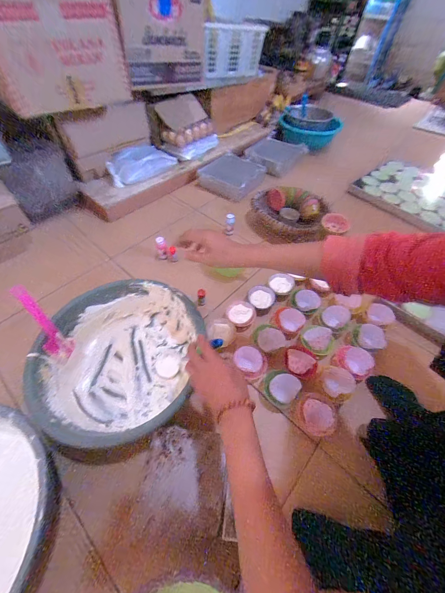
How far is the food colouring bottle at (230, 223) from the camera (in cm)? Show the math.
Opposite edges: (230, 213), (228, 236)
True size ≈ 8.4 cm
Size in the image = √((230 − 228)² + (236 − 213)²) = 23 px
Focal length ≈ 230 px
Depth = focal length × true size ÷ size in the image = 230 × 8.4 ÷ 23 = 84.0 cm
